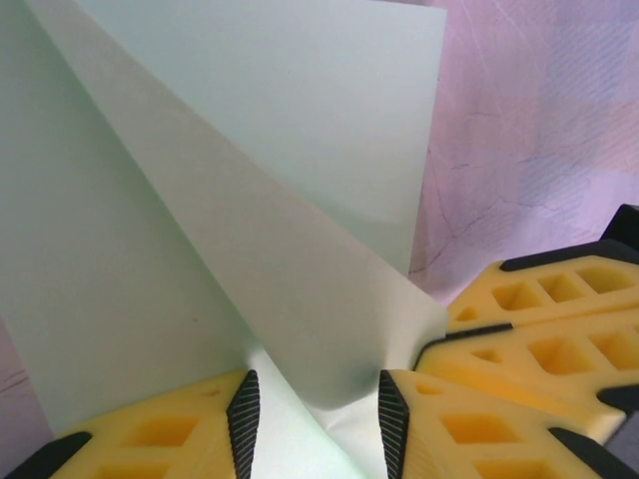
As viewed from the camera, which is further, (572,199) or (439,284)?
(572,199)

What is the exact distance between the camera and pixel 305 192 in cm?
8.6

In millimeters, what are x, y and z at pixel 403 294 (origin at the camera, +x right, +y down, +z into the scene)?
(20, 12, 88)

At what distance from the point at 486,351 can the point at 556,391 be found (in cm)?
1.6

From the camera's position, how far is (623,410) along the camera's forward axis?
7.2 centimetres

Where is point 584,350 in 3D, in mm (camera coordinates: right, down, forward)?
(59, 24, 84)

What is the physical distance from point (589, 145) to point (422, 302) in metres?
0.206

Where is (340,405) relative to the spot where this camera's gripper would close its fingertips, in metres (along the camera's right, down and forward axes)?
(0.006, 0.006, 0.005)

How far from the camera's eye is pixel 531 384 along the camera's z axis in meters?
0.080

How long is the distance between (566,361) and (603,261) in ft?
0.120

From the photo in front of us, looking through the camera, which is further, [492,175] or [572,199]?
[572,199]

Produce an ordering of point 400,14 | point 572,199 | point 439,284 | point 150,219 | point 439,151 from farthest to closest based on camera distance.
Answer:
point 572,199 → point 439,284 → point 439,151 → point 400,14 → point 150,219

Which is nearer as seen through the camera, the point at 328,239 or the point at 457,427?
the point at 457,427

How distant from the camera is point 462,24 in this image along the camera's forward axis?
4.16 inches

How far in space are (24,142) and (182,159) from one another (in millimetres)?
21

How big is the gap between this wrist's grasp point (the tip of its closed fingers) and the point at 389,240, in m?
0.047

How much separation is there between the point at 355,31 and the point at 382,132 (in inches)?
0.96

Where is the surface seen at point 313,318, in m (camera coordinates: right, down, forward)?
(0.000, 0.017, 0.086)

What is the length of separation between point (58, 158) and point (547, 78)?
173 mm

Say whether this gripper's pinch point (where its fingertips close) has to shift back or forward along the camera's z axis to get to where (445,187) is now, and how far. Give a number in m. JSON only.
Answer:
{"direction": "forward", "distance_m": 0.034}

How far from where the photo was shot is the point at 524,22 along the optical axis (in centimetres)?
12.9

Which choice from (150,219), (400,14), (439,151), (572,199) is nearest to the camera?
(150,219)

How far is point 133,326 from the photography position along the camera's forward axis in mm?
68

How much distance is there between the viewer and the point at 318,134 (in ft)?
0.272

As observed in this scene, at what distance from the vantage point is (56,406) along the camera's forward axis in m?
0.063

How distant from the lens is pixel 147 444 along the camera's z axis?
0.067 metres

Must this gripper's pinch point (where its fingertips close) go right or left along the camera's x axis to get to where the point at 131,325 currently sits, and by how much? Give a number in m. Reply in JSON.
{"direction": "left", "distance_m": 0.032}
